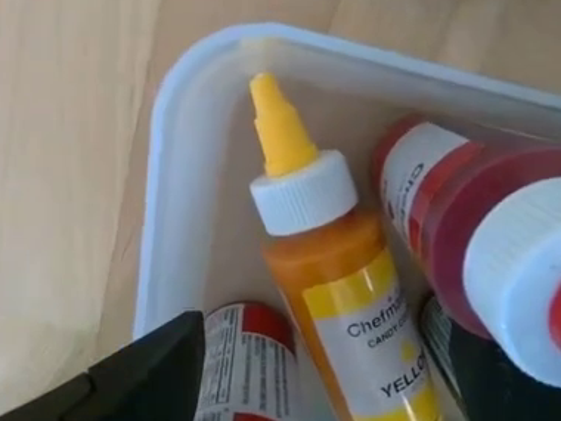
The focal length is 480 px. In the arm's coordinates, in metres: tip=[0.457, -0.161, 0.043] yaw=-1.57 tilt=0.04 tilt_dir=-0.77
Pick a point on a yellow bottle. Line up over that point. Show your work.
Yellow bottle: pixel (353, 307)
Going straight down, the gripper lands at: (326, 303)
Offset right in the picture ~ 0.007 m
Offset up in the picture ~ -0.001 m
Picture right, in the arm's axes = (cos(yaw), sin(yaw)) = (cos(-1.57), sin(-1.57)) = (0.001, -1.000)
Picture up, in the arm's axes = (-sin(yaw), cos(yaw)) = (1.000, 0.001)
Move = offset right * picture right + offset up * picture up = 0.007 * (0.001, -1.000) + (-0.001) * (1.000, 0.001) = (-0.001, -0.007) m
Target = tip + move = (0.457, -0.161) + (-0.001, -0.007) = (0.456, -0.168) m
Distance to move = sqrt((-0.001)**2 + (-0.007)**2) = 0.007 m
Lined up before the move (within 0.02 m)? 0.007 < 0.02, so yes
